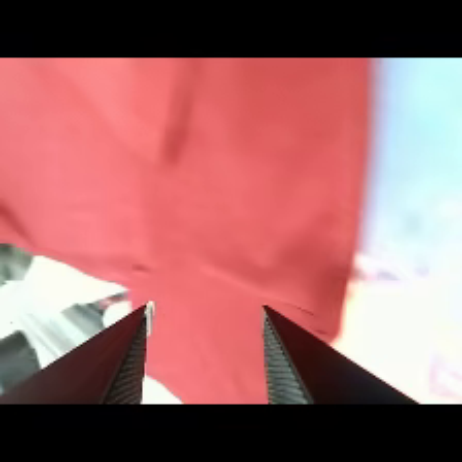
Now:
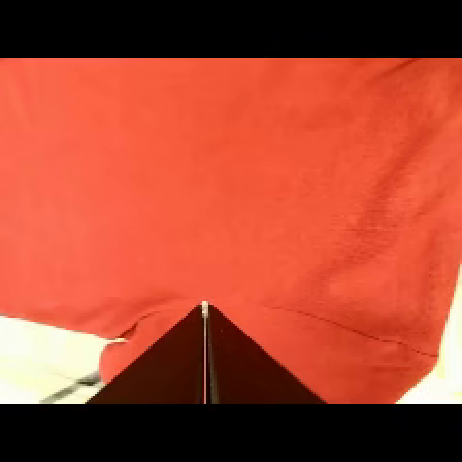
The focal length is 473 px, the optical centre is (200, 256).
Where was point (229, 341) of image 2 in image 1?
on the gripper
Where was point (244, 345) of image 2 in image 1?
on the gripper
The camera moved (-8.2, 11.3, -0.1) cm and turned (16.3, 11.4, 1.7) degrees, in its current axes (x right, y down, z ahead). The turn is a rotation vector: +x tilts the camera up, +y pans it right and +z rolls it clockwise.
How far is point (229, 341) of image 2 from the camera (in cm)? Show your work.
In image 1: it moves with the camera, so can't triangulate
Depth ≈ 16.1 cm
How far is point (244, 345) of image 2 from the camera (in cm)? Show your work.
In image 1: it moves with the camera, so can't triangulate
Depth ≈ 15.7 cm
